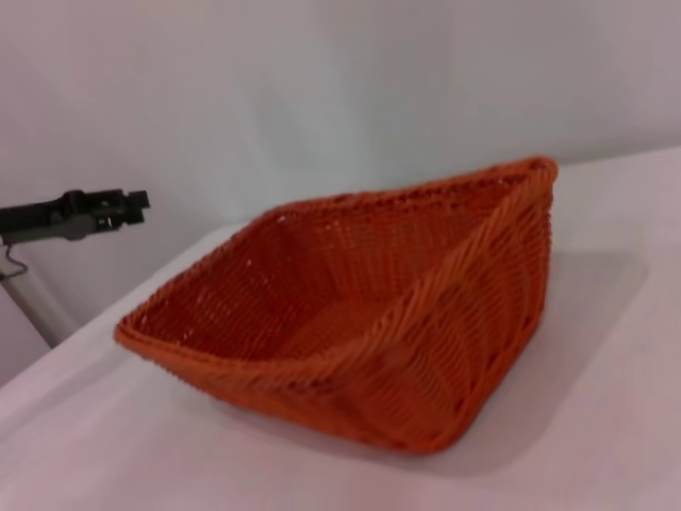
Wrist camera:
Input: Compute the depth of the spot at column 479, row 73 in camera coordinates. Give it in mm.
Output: I'd estimate 601 mm.
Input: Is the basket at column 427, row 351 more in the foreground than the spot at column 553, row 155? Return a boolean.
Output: True
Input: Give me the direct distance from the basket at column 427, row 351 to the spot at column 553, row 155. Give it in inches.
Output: Straight line: 14.9 in.
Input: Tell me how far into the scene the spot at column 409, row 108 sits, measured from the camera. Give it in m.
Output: I'd say 0.666 m.
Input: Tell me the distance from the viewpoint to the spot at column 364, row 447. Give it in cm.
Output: I'd estimate 35.2 cm.
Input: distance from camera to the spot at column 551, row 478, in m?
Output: Its depth is about 0.280 m.
